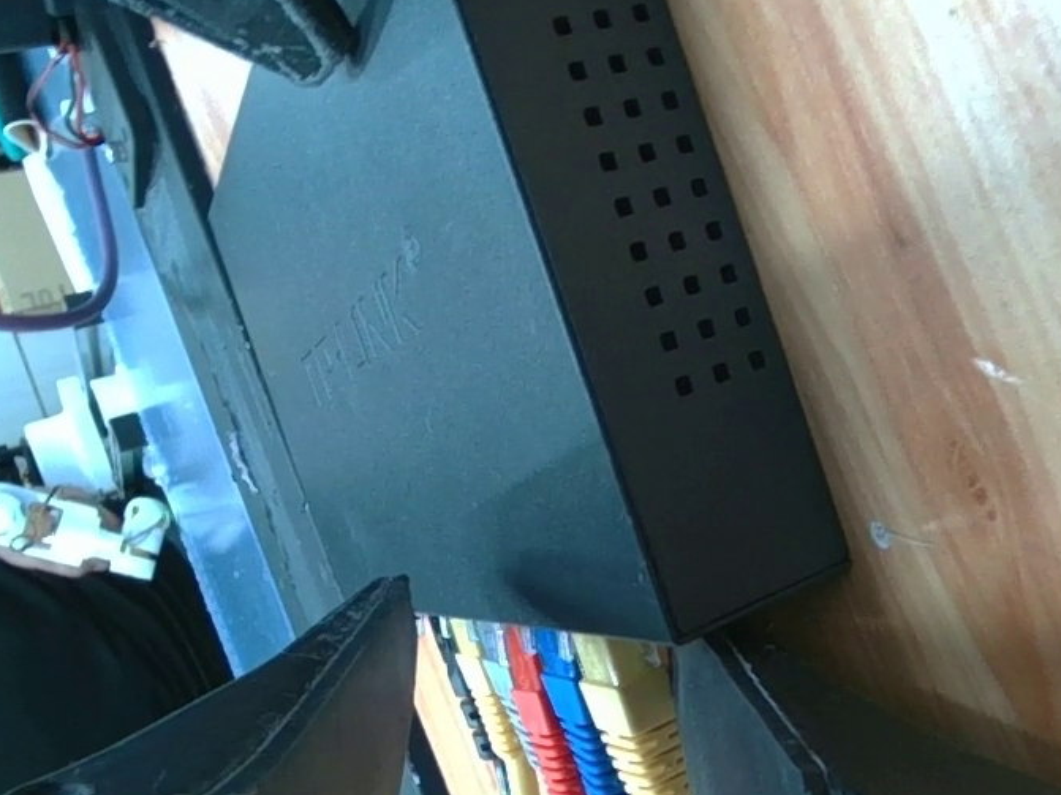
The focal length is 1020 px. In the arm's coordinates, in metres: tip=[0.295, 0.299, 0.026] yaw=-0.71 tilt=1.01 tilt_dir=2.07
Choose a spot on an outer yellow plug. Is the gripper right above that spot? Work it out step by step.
Outer yellow plug: pixel (642, 726)
Going straight down, the gripper lands at: (556, 602)
Gap right in the image ≈ 0.021 m
Gap up in the image ≈ -0.009 m
Image right, in the arm's axes = (cos(yaw), sin(yaw)) = (cos(-0.71), sin(-0.71)) = (0.758, -0.652)
Image up, in the arm's axes = (-sin(yaw), cos(yaw)) = (0.652, 0.758)
Move = gap right × image right + gap up × image up = 0.021 × (0.758, -0.652) + (-0.009) × (0.652, 0.758) = (0.010, -0.021) m
Target = tip + move = (0.295, 0.299) + (0.010, -0.021) = (0.305, 0.278) m
Length of the move = √(0.010² + (-0.021)²) = 0.023 m
Lined up (within 0.02 m)? 0.023 ≥ 0.02, so no
